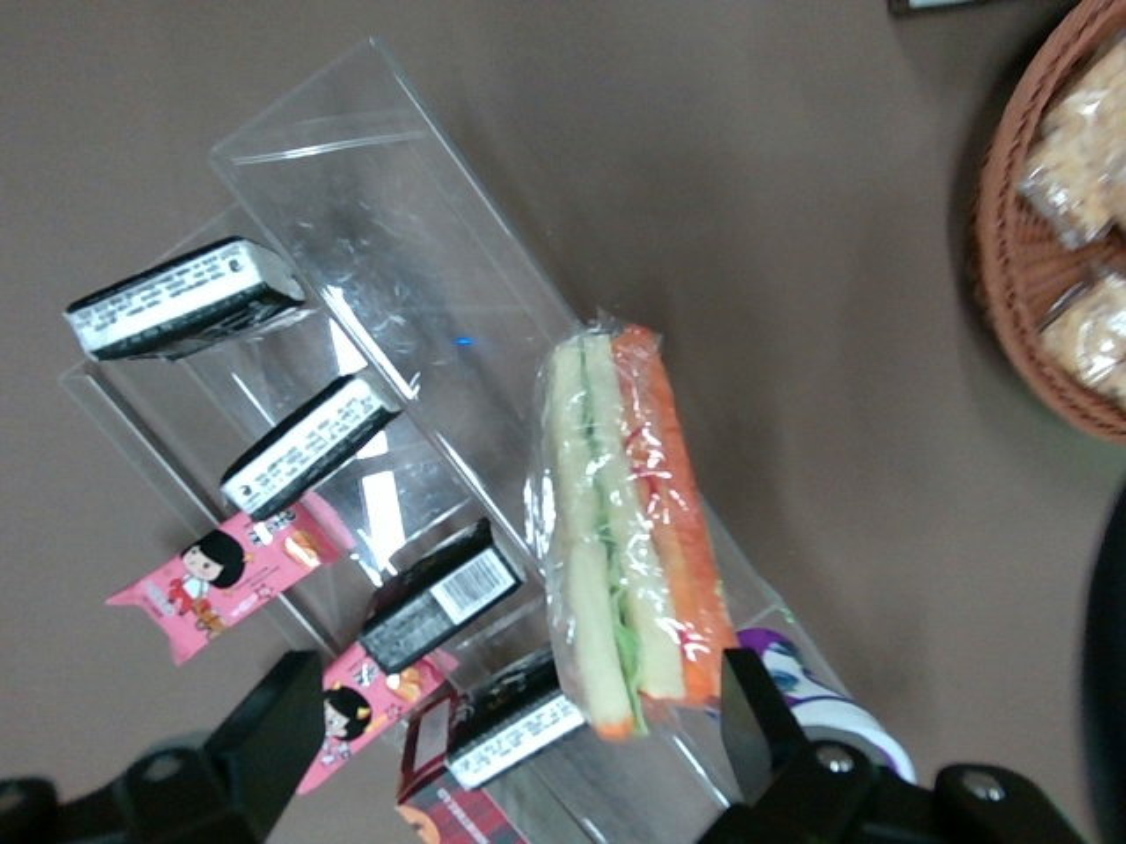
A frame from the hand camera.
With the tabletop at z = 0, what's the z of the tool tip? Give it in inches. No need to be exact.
11
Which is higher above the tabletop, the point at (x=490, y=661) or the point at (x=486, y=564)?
point at (x=486, y=564)
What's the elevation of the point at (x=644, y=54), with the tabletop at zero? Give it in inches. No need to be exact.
0
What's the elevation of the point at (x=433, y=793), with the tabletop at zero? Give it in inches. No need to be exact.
4
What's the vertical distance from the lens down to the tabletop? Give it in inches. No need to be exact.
17
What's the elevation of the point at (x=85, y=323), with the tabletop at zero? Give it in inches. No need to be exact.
6
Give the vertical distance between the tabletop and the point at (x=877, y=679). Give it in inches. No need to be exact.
0
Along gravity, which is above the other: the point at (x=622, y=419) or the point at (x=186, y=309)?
point at (x=622, y=419)
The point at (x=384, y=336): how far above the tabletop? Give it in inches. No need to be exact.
6
